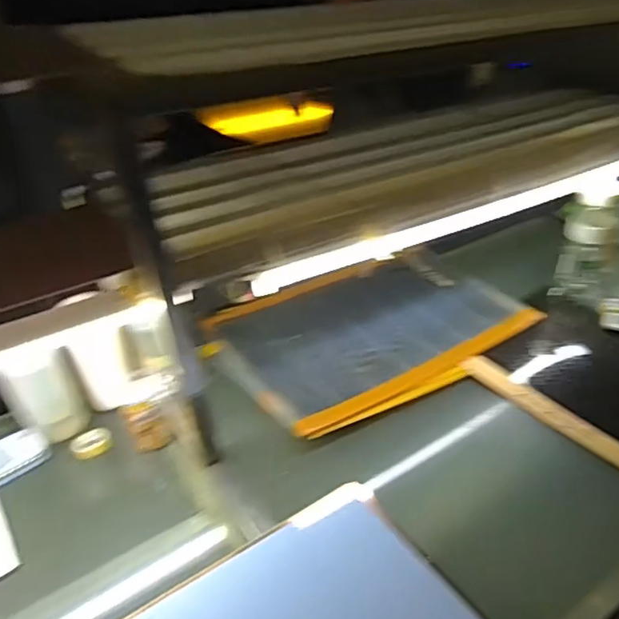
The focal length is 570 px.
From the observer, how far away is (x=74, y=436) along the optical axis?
90.8 cm

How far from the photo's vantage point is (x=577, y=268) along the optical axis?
1.15 meters

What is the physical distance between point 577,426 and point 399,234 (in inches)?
16.18

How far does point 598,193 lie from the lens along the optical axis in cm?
110.8

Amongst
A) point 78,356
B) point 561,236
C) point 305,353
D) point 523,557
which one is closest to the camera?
point 523,557

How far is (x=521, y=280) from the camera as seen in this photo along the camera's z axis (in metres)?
1.32

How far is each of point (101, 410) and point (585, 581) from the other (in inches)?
29.93

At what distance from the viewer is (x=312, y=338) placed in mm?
1107

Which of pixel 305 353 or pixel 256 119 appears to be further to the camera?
pixel 256 119

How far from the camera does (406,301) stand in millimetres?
1171

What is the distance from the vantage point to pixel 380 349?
107.8 centimetres

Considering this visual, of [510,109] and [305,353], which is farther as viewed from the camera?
[510,109]

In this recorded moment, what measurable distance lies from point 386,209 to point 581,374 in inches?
22.48

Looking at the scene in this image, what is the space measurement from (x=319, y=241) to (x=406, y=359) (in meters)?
0.37

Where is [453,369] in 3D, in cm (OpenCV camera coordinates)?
(24.9, 10.5, 94.9)

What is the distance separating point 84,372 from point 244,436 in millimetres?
256

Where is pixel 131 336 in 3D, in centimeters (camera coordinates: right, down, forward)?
(-25.7, 4.5, 89.0)

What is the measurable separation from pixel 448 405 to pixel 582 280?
17.34 inches

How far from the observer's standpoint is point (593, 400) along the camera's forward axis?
1.07m

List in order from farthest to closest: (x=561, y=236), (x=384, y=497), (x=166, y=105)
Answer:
(x=166, y=105) → (x=561, y=236) → (x=384, y=497)

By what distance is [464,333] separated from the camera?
3.593ft

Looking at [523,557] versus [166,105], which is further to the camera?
[166,105]

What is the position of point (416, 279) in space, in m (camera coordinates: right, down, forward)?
(0.233, -0.061, 1.219)
